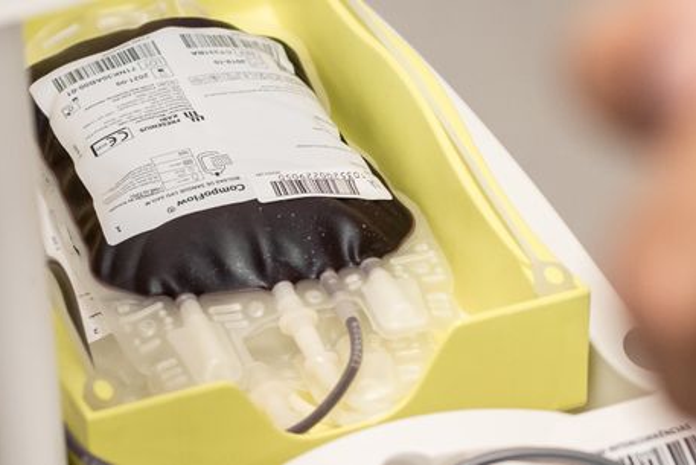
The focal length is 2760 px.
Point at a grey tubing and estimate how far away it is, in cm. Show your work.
Location: (340, 381)
Endpoints: (303, 432), (361, 331)
Apparent size = sqrt((361 - 303)**2 + (432 - 331)**2) = 116 px
Real size ~ 4.0 cm
Depth = focal length * real size / apparent size = 2760 * 4.0 / 116 = 95.2 cm
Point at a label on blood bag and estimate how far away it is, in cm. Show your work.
Location: (197, 128)
Endpoints: (35, 102), (364, 159)
Apparent size = sqrt((364 - 35)**2 + (159 - 102)**2) = 334 px
Real size ~ 12.1 cm
Depth = focal length * real size / apparent size = 2760 * 12.1 / 334 = 100.0 cm
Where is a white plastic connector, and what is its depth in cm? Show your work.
Location: (306, 336)
Endpoints: (279, 284), (331, 384)
Apparent size = sqrt((331 - 279)**2 + (384 - 284)**2) = 113 px
Real size ~ 3.9 cm
Depth = focal length * real size / apparent size = 2760 * 3.9 / 113 = 95.3 cm
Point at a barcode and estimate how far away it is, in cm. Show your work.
Location: (107, 64)
Endpoints: (52, 84), (156, 46)
Apparent size = sqrt((156 - 52)**2 + (84 - 46)**2) = 111 px
Real size ~ 4.1 cm
Depth = focal length * real size / apparent size = 2760 * 4.1 / 111 = 101.9 cm
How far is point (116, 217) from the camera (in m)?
0.971
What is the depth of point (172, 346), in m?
0.941
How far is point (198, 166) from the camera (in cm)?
98.4
